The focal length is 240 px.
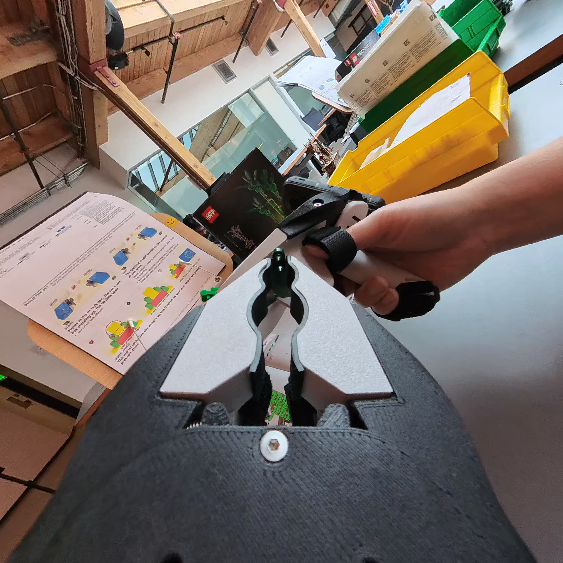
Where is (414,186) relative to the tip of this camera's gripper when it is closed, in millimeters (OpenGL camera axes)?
(238, 156, -271)

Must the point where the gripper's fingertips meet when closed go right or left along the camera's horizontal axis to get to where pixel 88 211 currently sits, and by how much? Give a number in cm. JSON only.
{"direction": "left", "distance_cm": 42.9}

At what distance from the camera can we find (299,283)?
0.354 ft

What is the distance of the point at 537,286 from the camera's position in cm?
20.3

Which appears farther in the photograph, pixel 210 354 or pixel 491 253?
pixel 491 253

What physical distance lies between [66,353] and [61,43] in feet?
12.269

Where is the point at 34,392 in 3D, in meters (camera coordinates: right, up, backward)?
(-3.963, -1.785, -3.789)

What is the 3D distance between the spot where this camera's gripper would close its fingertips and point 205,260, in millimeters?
424

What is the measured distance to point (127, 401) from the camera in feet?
0.205

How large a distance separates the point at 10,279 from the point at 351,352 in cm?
63.3

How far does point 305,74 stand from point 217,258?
123.6cm

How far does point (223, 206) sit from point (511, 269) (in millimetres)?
443

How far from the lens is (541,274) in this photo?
0.207m

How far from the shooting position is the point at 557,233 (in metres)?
0.164

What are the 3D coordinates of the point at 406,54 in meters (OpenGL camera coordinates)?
(0.289, 0.524, -0.544)

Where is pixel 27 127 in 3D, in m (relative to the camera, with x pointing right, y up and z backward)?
(-3.426, 2.074, -3.185)

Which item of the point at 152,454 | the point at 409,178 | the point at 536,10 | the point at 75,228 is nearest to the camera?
the point at 152,454

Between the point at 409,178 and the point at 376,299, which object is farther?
the point at 409,178

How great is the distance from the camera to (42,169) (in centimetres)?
358.8

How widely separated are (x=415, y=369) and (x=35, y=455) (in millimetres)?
6021

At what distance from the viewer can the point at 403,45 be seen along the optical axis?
1.750ft

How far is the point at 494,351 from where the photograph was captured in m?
0.195

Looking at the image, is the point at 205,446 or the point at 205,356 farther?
the point at 205,356

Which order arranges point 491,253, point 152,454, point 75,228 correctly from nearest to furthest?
point 152,454 < point 491,253 < point 75,228

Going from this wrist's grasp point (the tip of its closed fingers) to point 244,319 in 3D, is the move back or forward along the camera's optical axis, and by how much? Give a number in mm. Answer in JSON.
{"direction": "back", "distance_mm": 64}

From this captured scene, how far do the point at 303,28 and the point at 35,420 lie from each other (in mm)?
8845

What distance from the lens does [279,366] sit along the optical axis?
38.2 cm
